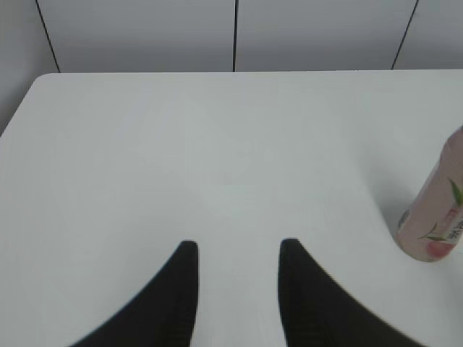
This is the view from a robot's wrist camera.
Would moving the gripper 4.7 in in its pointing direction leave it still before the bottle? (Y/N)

Y.

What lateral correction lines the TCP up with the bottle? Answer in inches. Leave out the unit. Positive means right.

+8.2

